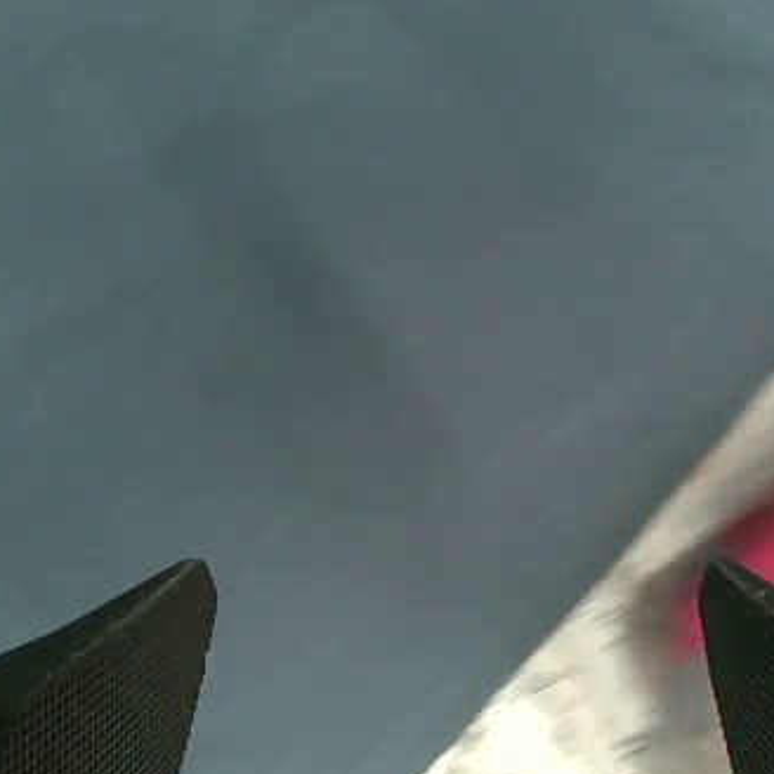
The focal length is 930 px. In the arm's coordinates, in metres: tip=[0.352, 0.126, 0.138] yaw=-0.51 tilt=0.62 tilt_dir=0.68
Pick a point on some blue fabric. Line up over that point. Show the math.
Blue fabric: at (333, 241)
Spot straight below the gripper: (344, 397)
Gap right in the picture ≈ -0.001 m
Gap up in the picture ≈ 0.044 m
Picture right, in the arm's axes = (cos(yaw), sin(yaw)) = (cos(-0.51), sin(-0.51)) = (0.873, -0.488)
Picture up, in the arm's axes = (-sin(yaw), cos(yaw)) = (0.488, 0.873)
Move = gap right · picture right + gap up · picture up = -0.001 · (0.873, -0.488) + 0.044 · (0.488, 0.873) = (0.021, 0.039) m
Goal = tip + move = (0.352, 0.126) + (0.021, 0.039) = (0.373, 0.165) m
Length of the move = √(0.021² + 0.039²) = 0.044 m
Already lined up (within 0.02 m)? 0.044 ≥ 0.02, so no
